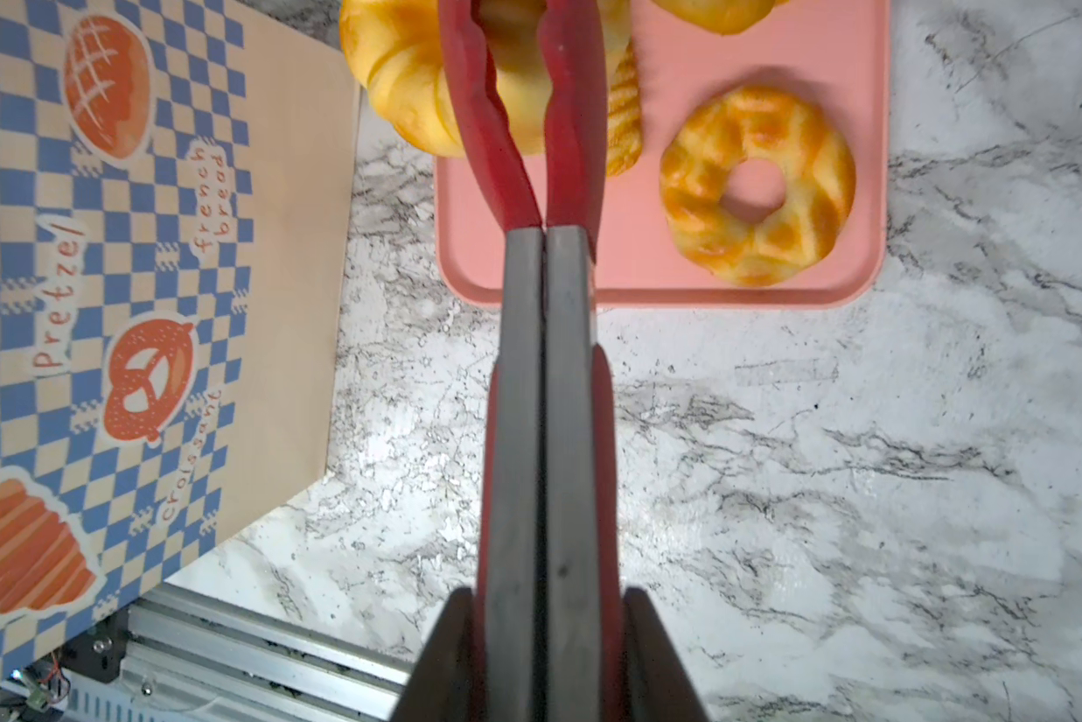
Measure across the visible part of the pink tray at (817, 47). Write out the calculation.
Actual size ~ 13.6 cm
Opposite edges: (644, 109), (887, 114)
Apparent size = sqrt((887 - 644)**2 + (114 - 109)**2) = 243 px
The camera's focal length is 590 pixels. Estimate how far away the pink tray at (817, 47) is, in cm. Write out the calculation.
Distance = focal length * actual size / apparent size = 590 * 13.6 / 243 = 33.0 cm
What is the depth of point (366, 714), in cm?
43.1
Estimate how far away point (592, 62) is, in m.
0.12
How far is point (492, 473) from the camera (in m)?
0.09
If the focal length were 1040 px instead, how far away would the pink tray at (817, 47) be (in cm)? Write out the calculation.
Distance = focal length * actual size / apparent size = 1040 * 13.6 / 243 = 58.2 cm
